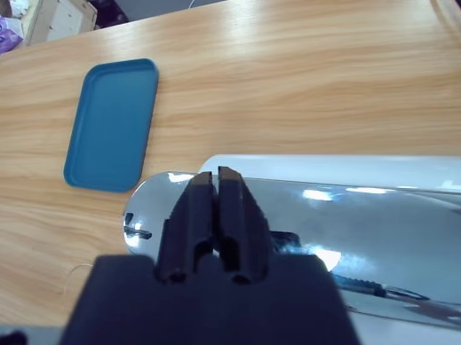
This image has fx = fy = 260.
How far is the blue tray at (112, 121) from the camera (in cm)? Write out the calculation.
Actual size: about 24.0 cm
Edge pixels: (98, 189), (124, 61)
Size in pixels = sqrt((124 - 98)^2 + (189 - 61)^2) = 131 px
Distance = focal length * actual size / size in pixels = 260 * 24.0 / 131 = 47.6 cm
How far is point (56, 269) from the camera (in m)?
0.468
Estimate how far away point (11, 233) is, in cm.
53.2
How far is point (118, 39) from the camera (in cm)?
50.8
